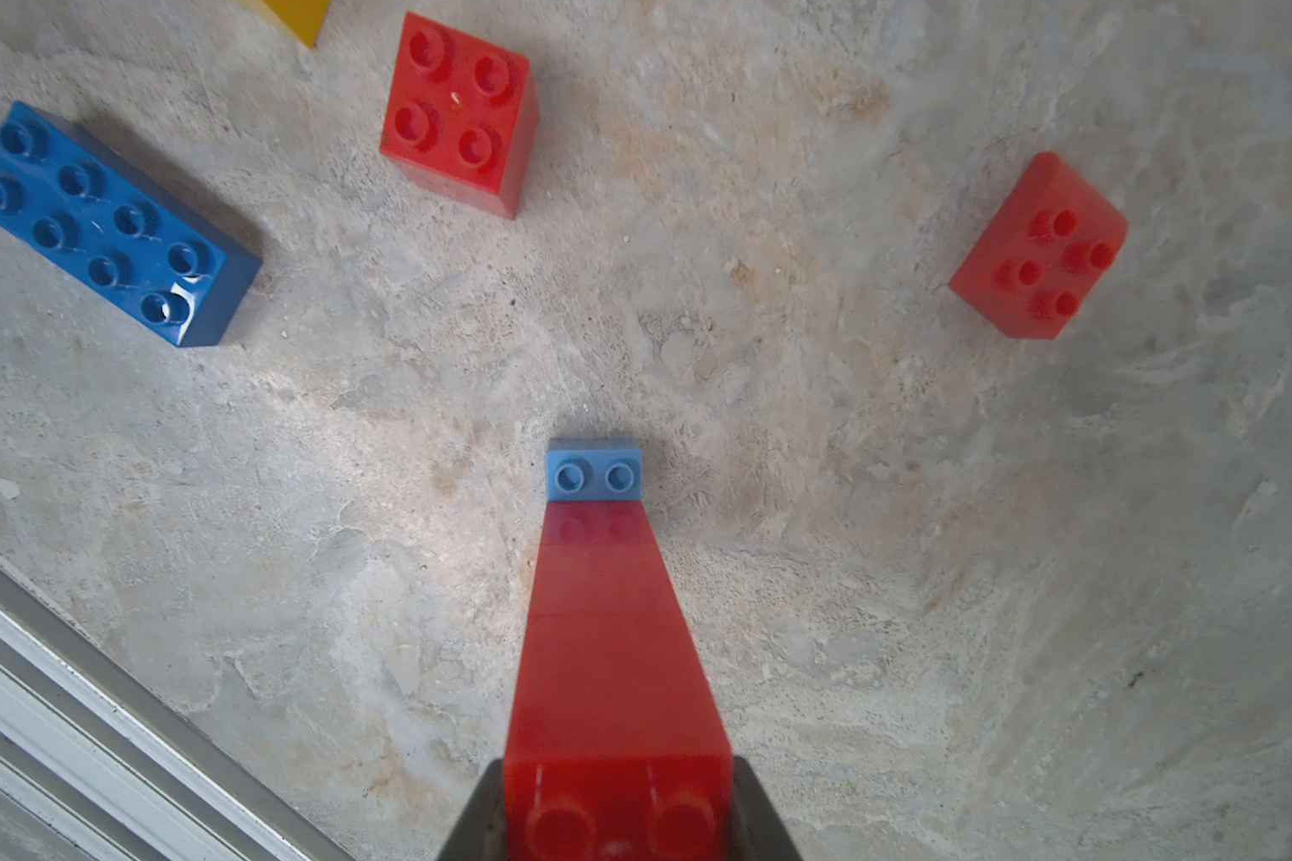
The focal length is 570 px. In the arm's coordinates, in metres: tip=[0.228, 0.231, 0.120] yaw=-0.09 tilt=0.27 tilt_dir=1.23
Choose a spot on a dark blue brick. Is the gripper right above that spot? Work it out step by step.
Dark blue brick: at (94, 215)
Where the gripper would land: (619, 780)
Gap right in the image ≈ -0.137 m
Gap up in the image ≈ 0.097 m
Image right, in the arm's axes = (cos(yaw), sin(yaw)) = (cos(-0.09), sin(-0.09)) = (0.996, -0.090)
Image up, in the arm's axes = (-sin(yaw), cos(yaw)) = (0.090, 0.996)
Move = gap right × image right + gap up × image up = -0.137 × (0.996, -0.090) + 0.097 × (0.090, 0.996) = (-0.128, 0.109) m
Goal = tip + move = (0.228, 0.231) + (-0.128, 0.109) = (0.100, 0.340) m
Length of the move = √((-0.128)² + 0.109²) = 0.168 m
Lined up (within 0.02 m)? 0.168 ≥ 0.02, so no
